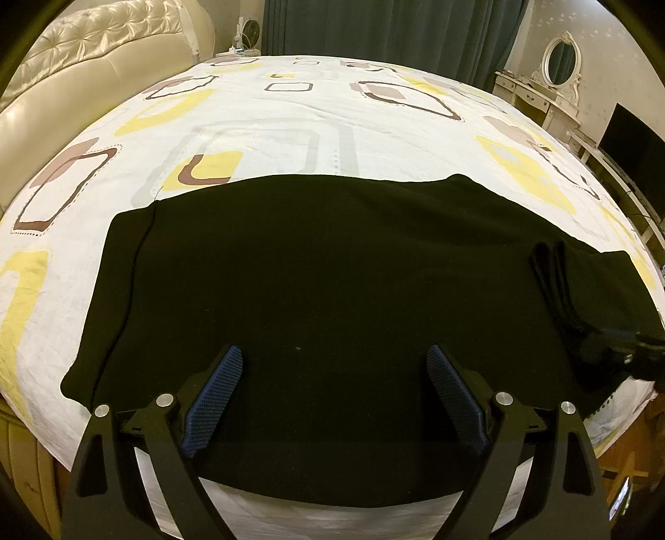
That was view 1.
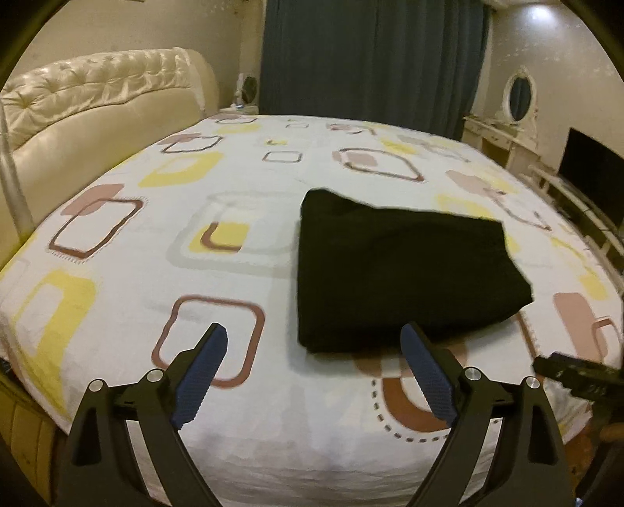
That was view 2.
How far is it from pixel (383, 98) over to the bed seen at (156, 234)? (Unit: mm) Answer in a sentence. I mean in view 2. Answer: My estimate is 2927 millimeters.
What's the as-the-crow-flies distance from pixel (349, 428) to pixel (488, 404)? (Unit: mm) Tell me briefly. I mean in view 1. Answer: Close to 58 millimeters.
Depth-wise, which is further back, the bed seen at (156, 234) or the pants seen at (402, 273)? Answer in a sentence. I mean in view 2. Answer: The bed, it's more distant.
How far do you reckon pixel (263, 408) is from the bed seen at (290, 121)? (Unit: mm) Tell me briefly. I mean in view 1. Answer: Approximately 356 millimeters.
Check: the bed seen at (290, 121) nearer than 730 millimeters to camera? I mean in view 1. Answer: Yes.
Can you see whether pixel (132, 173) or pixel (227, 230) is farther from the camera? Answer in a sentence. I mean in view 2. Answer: I think pixel (132, 173).
